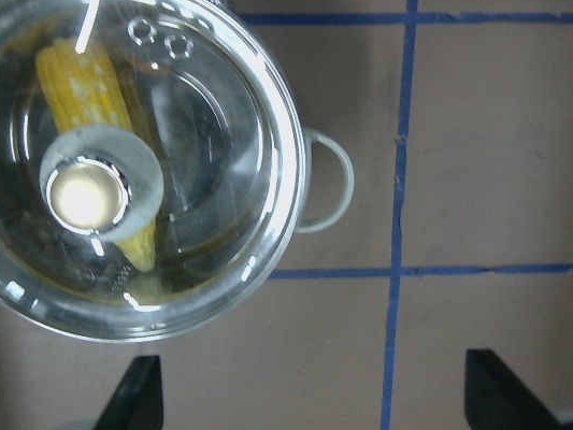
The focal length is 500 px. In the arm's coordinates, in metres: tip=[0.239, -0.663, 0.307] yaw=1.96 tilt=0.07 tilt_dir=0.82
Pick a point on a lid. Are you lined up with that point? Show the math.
Lid: pixel (116, 153)
Spot straight below the gripper: (283, 223)
Error right in the picture: about -0.094 m
Error up in the picture: about 0.055 m
Picture right, in the arm's axes = (cos(yaw), sin(yaw)) = (cos(1.96), sin(1.96)) = (-0.379, 0.925)
Picture up, in the arm's axes = (-sin(yaw), cos(yaw)) = (-0.925, -0.379)
Move = error right * picture right + error up * picture up = -0.094 * (-0.379, 0.925) + 0.055 * (-0.925, -0.379) = (-0.015, -0.108) m
Target = tip + move = (0.239, -0.663) + (-0.015, -0.108) = (0.224, -0.771) m
Length of the move = sqrt((-0.015)^2 + (-0.108)^2) = 0.109 m
Lined up (within 0.02 m)? 0.109 >= 0.02, so no
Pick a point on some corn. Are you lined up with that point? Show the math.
Corn: pixel (79, 83)
Spot straight below the gripper: (283, 223)
Error right in the picture: about -0.138 m
Error up in the picture: about 0.095 m
Picture right, in the arm's axes = (cos(yaw), sin(yaw)) = (cos(1.96), sin(1.96)) = (-0.379, 0.925)
Picture up, in the arm's axes = (-sin(yaw), cos(yaw)) = (-0.925, -0.379)
Move = error right * picture right + error up * picture up = -0.138 * (-0.379, 0.925) + 0.095 * (-0.925, -0.379) = (-0.036, -0.164) m
Target = tip + move = (0.239, -0.663) + (-0.036, -0.164) = (0.203, -0.827) m
Length of the move = sqrt((-0.036)^2 + (-0.164)^2) = 0.168 m
Lined up (within 0.02 m)? 0.168 >= 0.02, so no
